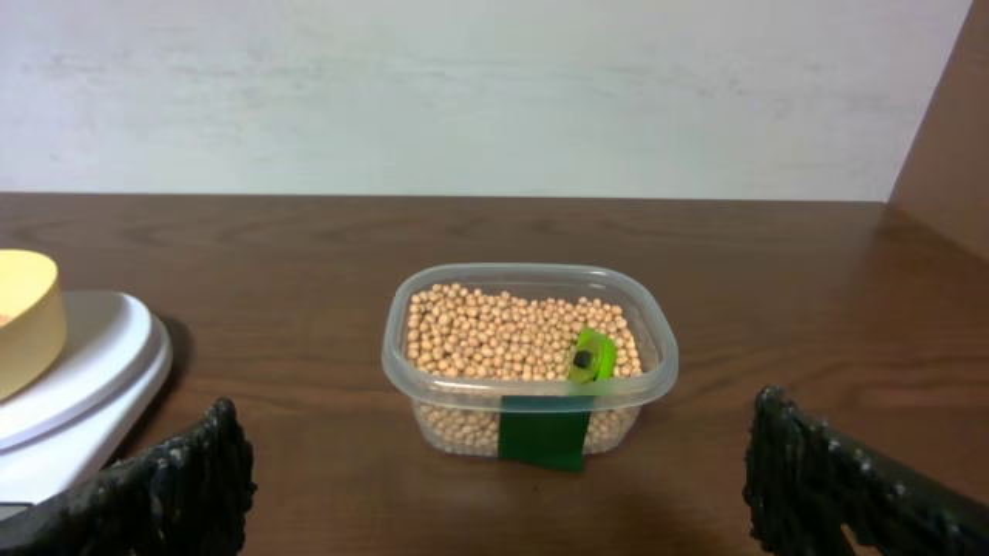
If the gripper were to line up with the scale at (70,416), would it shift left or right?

left

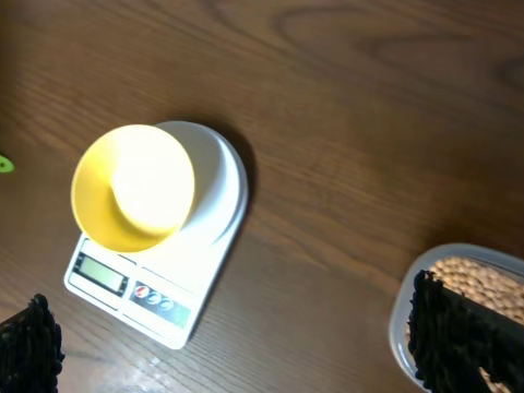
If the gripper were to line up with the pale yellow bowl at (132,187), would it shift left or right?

left

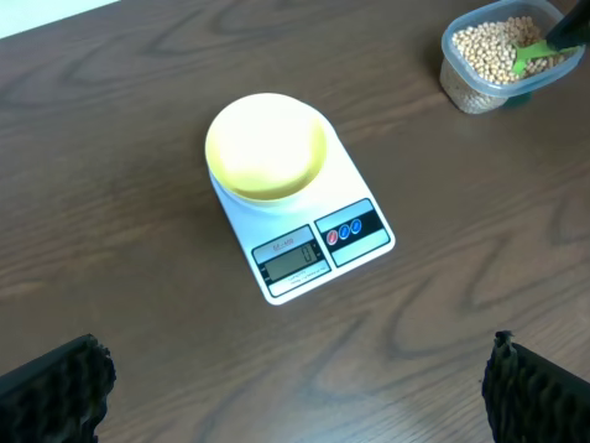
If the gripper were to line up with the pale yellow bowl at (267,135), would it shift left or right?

left

